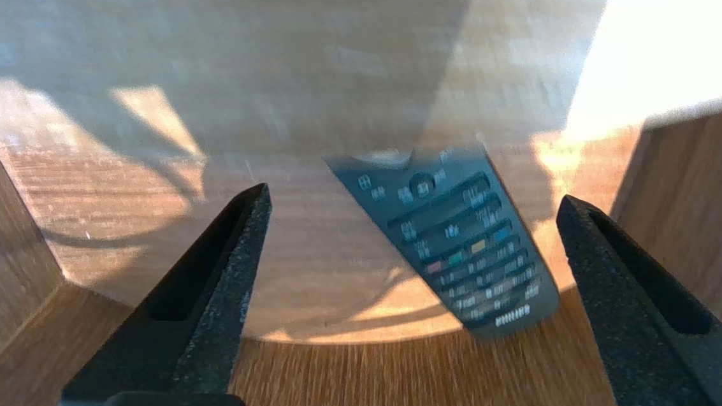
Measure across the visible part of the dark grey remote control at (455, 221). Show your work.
Physical size ~ 4.7 cm
Edges: (408, 261), (501, 184)
Apparent size = sqrt((501 - 408)**2 + (261 - 184)**2) = 121 px
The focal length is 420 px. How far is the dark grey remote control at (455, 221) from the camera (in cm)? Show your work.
Depth = focal length * physical size / apparent size = 420 * 4.7 / 121 = 16.3 cm
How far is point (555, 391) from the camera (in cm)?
17.4
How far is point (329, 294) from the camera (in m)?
0.200
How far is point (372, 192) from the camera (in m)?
0.148
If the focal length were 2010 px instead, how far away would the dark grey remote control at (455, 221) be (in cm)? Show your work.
Depth = focal length * physical size / apparent size = 2010 * 4.7 / 121 = 78.1 cm
